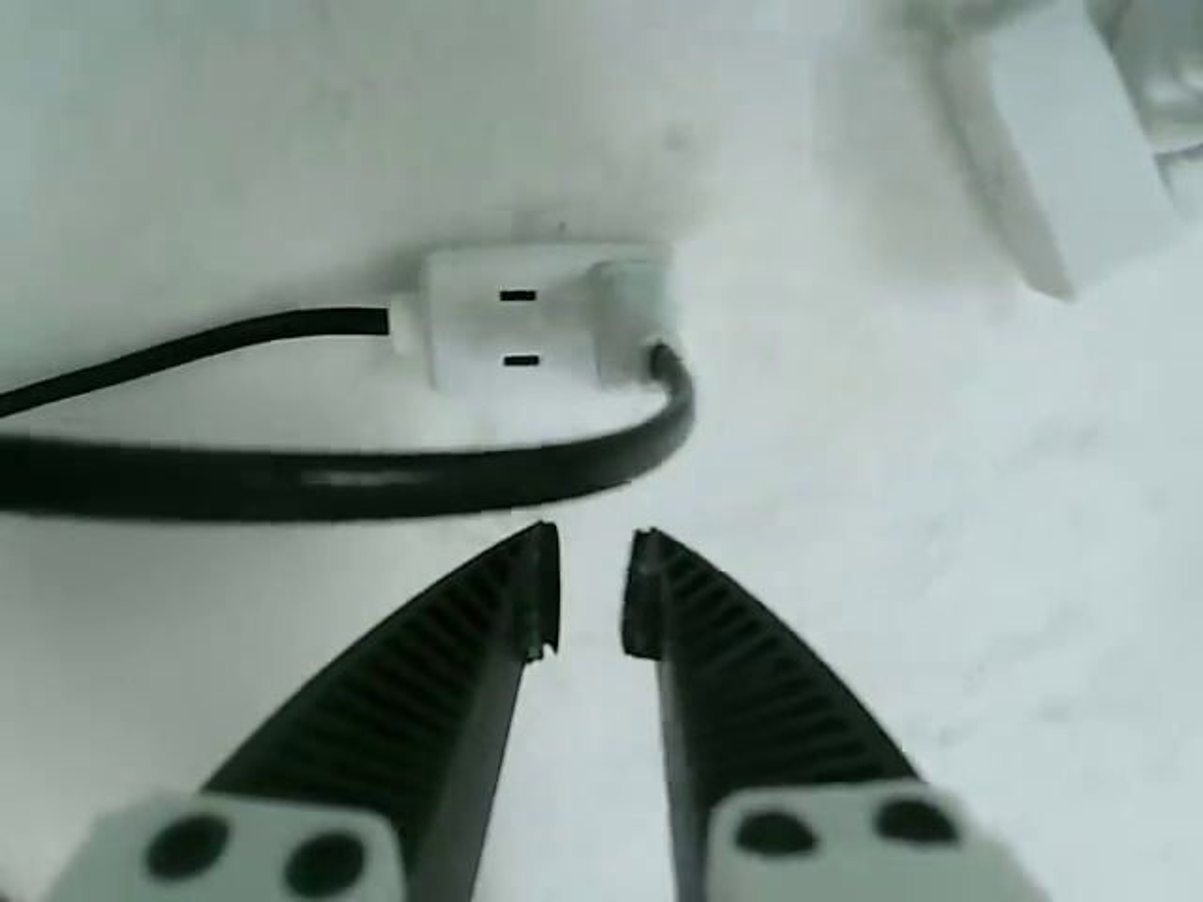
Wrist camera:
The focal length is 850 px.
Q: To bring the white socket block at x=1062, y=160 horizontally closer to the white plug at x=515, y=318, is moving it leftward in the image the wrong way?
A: no
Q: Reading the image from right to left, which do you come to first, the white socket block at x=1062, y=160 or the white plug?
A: the white socket block
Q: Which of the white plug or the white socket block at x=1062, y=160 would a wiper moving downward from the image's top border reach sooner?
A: the white socket block
